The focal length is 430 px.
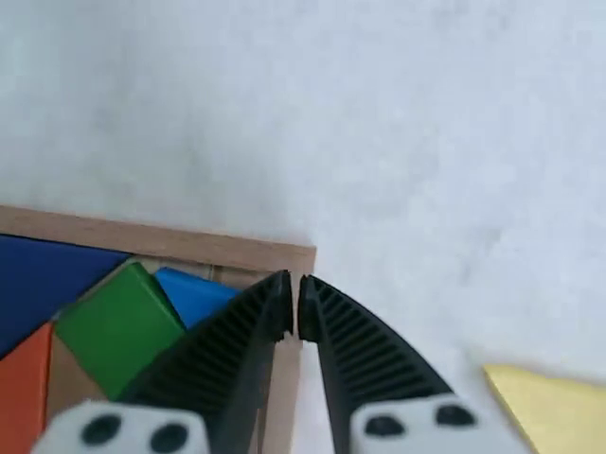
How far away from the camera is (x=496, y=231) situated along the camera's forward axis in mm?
148

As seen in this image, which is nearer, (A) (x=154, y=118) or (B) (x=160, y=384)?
(B) (x=160, y=384)

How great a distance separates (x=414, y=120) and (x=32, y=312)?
14.3 centimetres

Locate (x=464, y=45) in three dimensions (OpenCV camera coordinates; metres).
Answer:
(0.050, -0.061, 0.143)

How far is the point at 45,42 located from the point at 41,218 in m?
0.060

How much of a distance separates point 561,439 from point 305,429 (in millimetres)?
91

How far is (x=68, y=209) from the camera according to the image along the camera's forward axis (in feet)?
0.485

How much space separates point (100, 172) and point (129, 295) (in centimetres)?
4.3

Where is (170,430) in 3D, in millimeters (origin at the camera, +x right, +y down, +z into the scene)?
(-25, 35, 74)

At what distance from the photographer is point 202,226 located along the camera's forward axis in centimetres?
14.8

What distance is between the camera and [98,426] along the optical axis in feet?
0.245

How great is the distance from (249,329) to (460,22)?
0.393 feet

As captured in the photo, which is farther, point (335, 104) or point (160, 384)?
point (335, 104)

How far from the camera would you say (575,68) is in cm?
14.4

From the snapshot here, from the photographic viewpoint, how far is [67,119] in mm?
146

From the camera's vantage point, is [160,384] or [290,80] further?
[290,80]

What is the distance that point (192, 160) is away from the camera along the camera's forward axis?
14.6 centimetres

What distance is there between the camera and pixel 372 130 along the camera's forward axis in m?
0.145

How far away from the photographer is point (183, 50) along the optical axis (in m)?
0.144

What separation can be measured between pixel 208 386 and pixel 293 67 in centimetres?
10.4

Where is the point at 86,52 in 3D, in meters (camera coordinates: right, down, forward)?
(-0.076, -0.059, 0.144)
